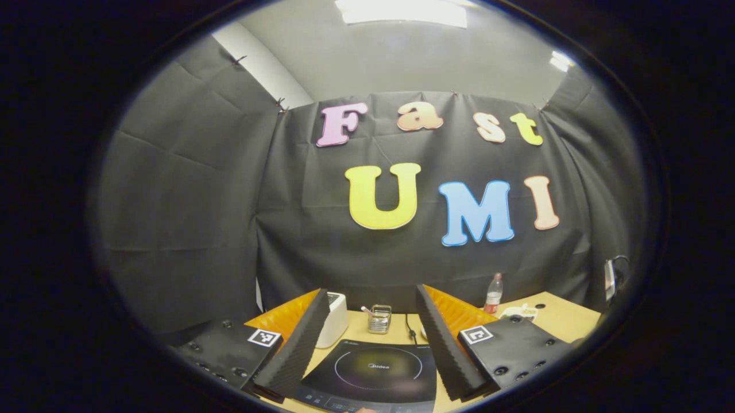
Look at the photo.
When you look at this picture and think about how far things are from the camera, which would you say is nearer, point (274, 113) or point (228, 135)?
point (228, 135)
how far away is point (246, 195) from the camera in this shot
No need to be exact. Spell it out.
eighty-three centimetres
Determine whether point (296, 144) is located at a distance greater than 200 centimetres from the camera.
no
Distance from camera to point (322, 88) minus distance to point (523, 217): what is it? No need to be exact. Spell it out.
one hundred thirty-nine centimetres
